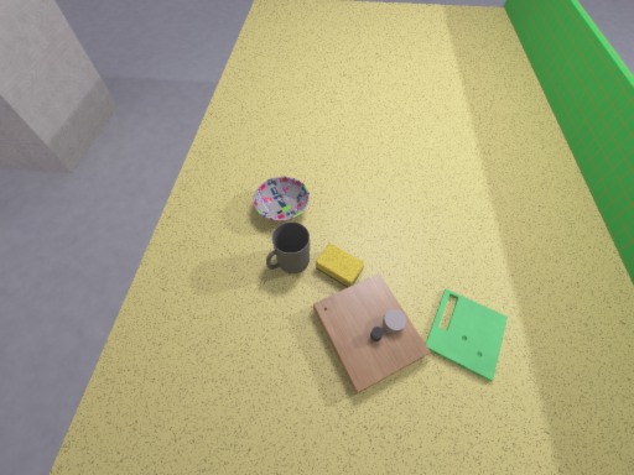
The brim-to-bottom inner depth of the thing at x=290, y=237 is 9.3 cm.
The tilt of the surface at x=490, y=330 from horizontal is 0 deg.
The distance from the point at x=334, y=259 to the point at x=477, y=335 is 32.2 cm.
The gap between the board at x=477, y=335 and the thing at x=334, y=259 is 17.6 cm.
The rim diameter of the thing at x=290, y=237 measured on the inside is 7.5 cm.
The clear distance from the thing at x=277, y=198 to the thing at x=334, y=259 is 10.0 cm.
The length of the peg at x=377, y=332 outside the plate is 2.1 cm.
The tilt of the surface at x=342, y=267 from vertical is 89 deg.
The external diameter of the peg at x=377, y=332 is 2.2 cm.
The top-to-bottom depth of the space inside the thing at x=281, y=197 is 3.9 cm.
